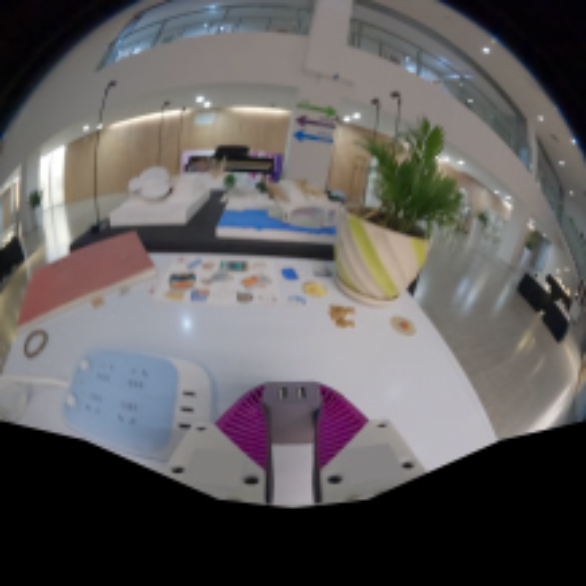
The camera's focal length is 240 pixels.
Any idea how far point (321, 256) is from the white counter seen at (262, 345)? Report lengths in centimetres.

39 cm

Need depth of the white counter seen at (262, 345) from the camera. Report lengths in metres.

0.31 m

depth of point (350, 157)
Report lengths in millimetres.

4852 mm

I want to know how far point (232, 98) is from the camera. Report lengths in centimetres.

299 cm

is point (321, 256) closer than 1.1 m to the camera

Yep

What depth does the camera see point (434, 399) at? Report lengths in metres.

0.25 m

